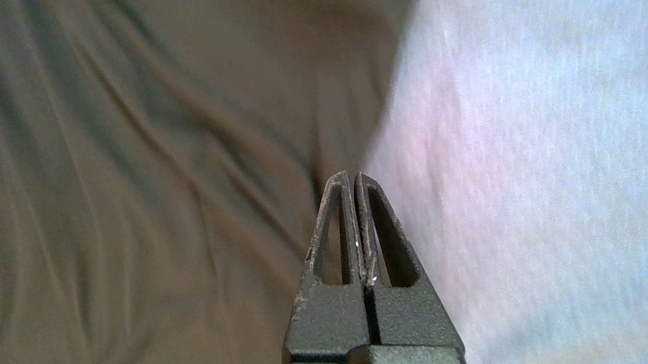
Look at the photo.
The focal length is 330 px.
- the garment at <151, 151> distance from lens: 19 cm
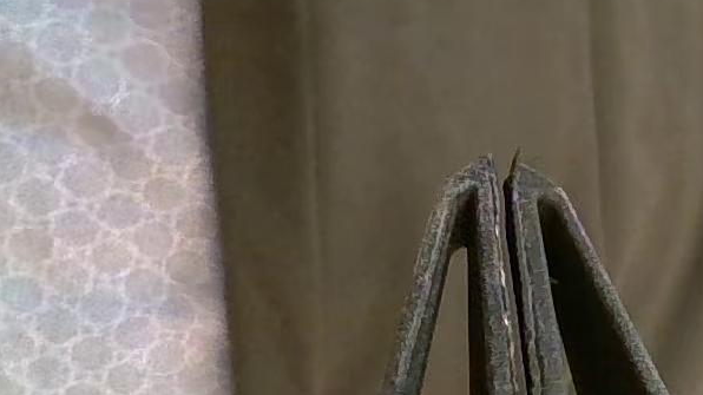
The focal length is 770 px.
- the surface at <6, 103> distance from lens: 14 cm
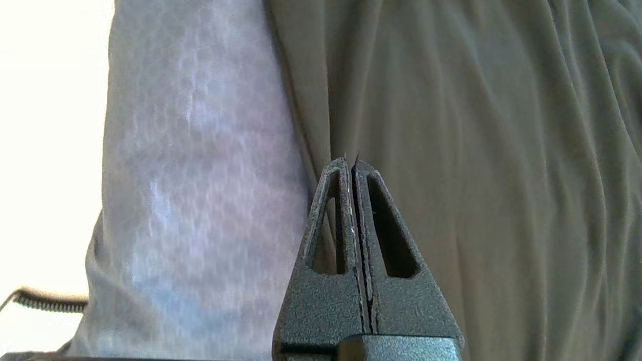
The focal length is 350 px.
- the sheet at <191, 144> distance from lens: 15 cm
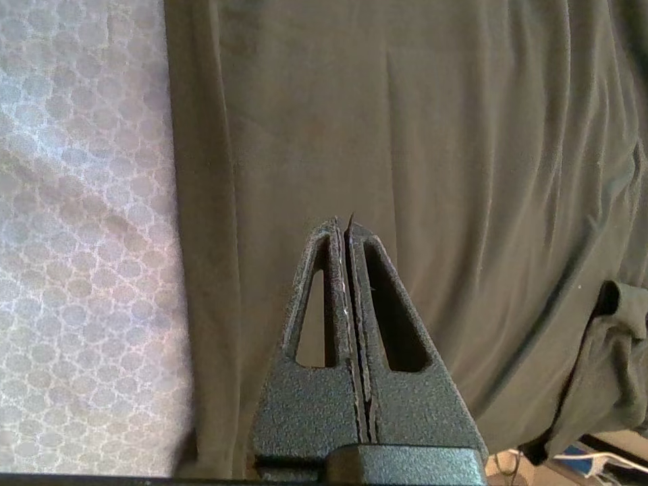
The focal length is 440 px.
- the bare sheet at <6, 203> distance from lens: 12 cm
